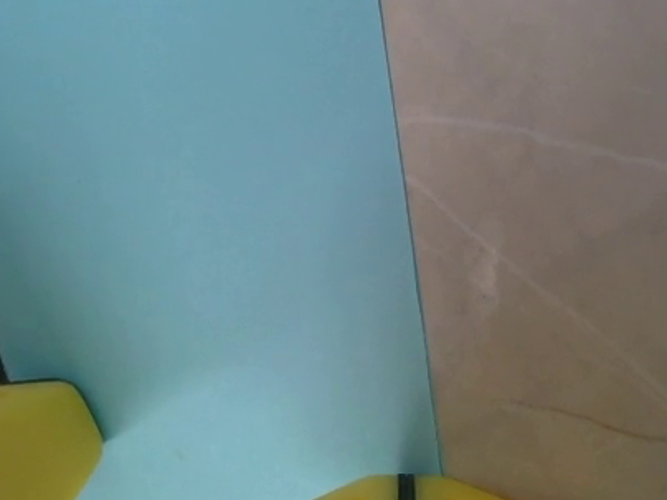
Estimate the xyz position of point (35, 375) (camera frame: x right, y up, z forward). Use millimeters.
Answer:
(-56, -24, 127)

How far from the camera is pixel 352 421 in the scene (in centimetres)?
9.0

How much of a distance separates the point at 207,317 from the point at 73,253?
0.091 feet

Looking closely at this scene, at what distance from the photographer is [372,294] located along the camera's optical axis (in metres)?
0.081

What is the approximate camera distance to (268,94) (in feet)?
0.260

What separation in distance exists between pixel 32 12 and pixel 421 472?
8.5cm

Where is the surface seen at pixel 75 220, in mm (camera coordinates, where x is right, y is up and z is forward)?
(-41, 5, 107)

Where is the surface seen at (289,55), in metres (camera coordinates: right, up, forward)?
(-0.005, 0.022, 0.076)

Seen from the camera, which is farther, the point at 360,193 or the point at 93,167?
the point at 93,167

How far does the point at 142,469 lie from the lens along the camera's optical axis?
12.1 centimetres

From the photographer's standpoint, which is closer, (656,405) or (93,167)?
(656,405)

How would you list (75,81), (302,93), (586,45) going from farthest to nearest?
(75,81), (302,93), (586,45)

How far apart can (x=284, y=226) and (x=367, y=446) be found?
3.3cm

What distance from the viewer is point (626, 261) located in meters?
0.058

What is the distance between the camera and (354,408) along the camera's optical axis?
0.089 meters

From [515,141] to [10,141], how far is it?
0.083 metres

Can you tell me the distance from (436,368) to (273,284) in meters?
0.025

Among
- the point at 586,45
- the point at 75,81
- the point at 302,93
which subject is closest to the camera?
the point at 586,45

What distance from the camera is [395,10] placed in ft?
0.217

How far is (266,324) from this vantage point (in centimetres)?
9.2

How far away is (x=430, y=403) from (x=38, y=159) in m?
0.072

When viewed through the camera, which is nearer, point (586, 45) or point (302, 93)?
point (586, 45)

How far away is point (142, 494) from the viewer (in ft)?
0.407
